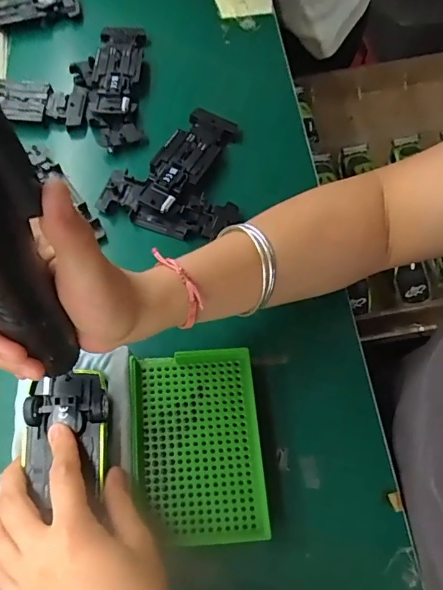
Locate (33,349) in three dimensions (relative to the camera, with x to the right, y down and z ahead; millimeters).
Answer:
(-100, 30, 227)

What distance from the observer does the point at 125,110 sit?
1.529ft

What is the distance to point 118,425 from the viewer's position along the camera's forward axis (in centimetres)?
29.4

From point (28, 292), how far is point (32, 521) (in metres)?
0.129

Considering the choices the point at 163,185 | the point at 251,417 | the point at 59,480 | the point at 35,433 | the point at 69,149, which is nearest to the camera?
the point at 59,480

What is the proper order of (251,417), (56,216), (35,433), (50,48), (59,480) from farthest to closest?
(50,48), (251,417), (35,433), (59,480), (56,216)

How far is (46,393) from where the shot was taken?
29.0cm

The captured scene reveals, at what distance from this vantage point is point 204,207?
0.418 metres

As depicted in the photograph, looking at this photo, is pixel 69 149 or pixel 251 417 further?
pixel 69 149

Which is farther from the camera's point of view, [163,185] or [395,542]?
[163,185]

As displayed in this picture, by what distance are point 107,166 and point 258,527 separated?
360mm

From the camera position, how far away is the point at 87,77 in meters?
0.499

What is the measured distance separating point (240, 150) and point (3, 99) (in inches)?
9.55

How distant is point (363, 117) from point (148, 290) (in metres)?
0.704

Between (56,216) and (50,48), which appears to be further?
(50,48)

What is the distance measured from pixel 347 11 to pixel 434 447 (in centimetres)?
74.9

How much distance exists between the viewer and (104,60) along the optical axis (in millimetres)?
499

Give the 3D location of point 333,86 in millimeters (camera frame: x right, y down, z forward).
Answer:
(183, -337, 821)

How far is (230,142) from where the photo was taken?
463mm

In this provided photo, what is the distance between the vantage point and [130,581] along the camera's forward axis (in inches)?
8.11

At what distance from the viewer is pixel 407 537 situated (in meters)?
0.292

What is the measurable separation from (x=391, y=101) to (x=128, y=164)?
569 millimetres

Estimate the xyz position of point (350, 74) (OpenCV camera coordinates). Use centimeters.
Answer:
(21.2, -35.6, 82.6)
